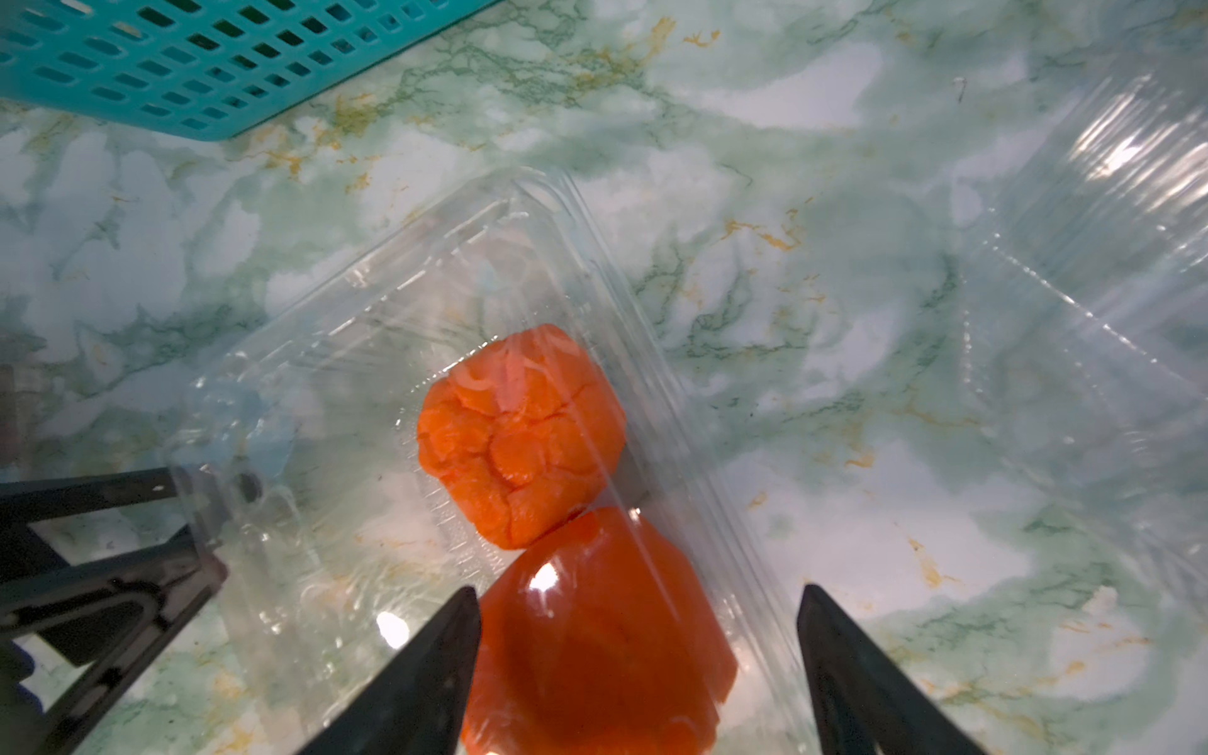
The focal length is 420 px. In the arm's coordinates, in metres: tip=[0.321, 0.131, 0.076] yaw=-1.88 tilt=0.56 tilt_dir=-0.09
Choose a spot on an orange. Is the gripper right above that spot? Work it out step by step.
Orange: at (522, 420)
Spot straight below the gripper: (639, 571)
Error right in the picture ≈ -0.035 m
Error up in the picture ≈ 0.038 m
Picture right, in the arm's axes = (cos(yaw), sin(yaw)) = (cos(-1.88), sin(-1.88)) = (-0.304, -0.953)
Picture up, in the arm's axes = (-sin(yaw), cos(yaw)) = (0.953, -0.304)
Move = error right · picture right + error up · picture up = -0.035 · (-0.304, -0.953) + 0.038 · (0.953, -0.304) = (0.047, 0.022) m
New position = tip + move = (0.321, 0.131) + (0.047, 0.022) = (0.368, 0.153) m
Length of the move = √(0.047² + 0.022²) = 0.052 m
Lined up (within 0.02 m)? 0.052 ≥ 0.02, so no
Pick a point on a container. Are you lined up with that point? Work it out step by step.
Container: at (346, 543)
Spot straight below the gripper: (639, 571)
Error right in the picture ≈ -0.132 m
Error up in the picture ≈ -0.013 m, after correcting for the viewing angle (in raw pixels, the point is above the landing spot)
Picture right, in the arm's axes = (cos(yaw), sin(yaw)) = (cos(-1.88), sin(-1.88)) = (-0.304, -0.953)
Picture up, in the arm's axes = (-sin(yaw), cos(yaw)) = (0.953, -0.304)
Move = error right · picture right + error up · picture up = -0.132 · (-0.304, -0.953) + (-0.013) · (0.953, -0.304) = (0.028, 0.130) m
New position = tip + move = (0.321, 0.131) + (0.028, 0.130) = (0.349, 0.261) m
Length of the move = √(0.028² + 0.130²) = 0.133 m
Lined up (within 0.02 m)? 0.133 ≥ 0.02, so no
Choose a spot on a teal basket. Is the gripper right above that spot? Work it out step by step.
Teal basket: at (190, 69)
Spot straight below the gripper: (639, 571)
Error right in the picture ≈ -0.168 m
Error up in the picture ≈ 0.158 m
Picture right, in the arm's axes = (cos(yaw), sin(yaw)) = (cos(-1.88), sin(-1.88)) = (-0.304, -0.953)
Picture up, in the arm's axes = (-sin(yaw), cos(yaw)) = (0.953, -0.304)
Move = error right · picture right + error up · picture up = -0.168 · (-0.304, -0.953) + 0.158 · (0.953, -0.304) = (0.202, 0.112) m
New position = tip + move = (0.321, 0.131) + (0.202, 0.112) = (0.523, 0.243) m
Length of the move = √(0.202² + 0.112²) = 0.231 m
Lined up (within 0.02 m)? 0.231 ≥ 0.02, so no
